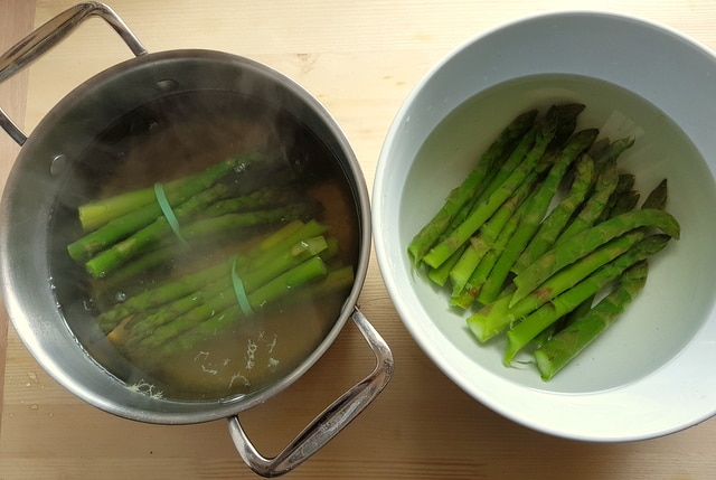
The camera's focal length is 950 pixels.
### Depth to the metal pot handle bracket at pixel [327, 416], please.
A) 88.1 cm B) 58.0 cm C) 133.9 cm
B

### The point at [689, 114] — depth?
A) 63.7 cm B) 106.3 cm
A

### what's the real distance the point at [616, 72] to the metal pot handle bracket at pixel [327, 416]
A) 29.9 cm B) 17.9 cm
A

